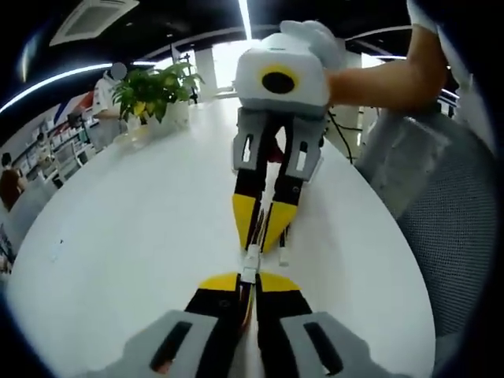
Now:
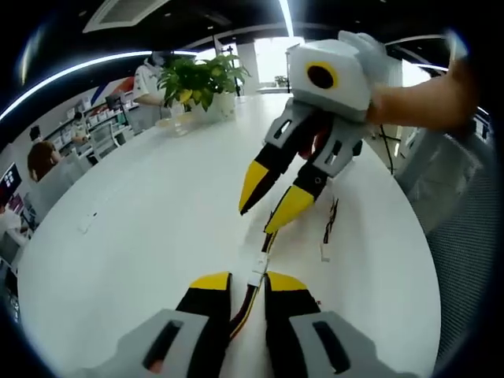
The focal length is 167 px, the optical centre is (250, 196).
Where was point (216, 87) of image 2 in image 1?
[169, 97]
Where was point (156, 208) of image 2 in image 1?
[115, 229]
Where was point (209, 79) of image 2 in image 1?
[163, 90]
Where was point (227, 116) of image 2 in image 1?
[181, 125]
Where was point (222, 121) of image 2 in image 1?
[177, 131]
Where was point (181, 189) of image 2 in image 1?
[136, 207]
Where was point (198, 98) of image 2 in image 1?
[152, 110]
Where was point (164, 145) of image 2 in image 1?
[121, 162]
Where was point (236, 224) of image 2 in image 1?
[189, 238]
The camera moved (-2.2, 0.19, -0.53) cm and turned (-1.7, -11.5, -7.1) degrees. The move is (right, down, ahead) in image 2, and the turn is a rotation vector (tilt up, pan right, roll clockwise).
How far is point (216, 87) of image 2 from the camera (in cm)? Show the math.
Same point in image 1: (169, 97)
Lens distortion: too large to triangulate
Depth by eye ≈ 54.6 cm
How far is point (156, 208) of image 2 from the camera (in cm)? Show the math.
Same point in image 1: (115, 229)
Lens distortion: too large to triangulate
Depth by eye ≈ 24.1 cm
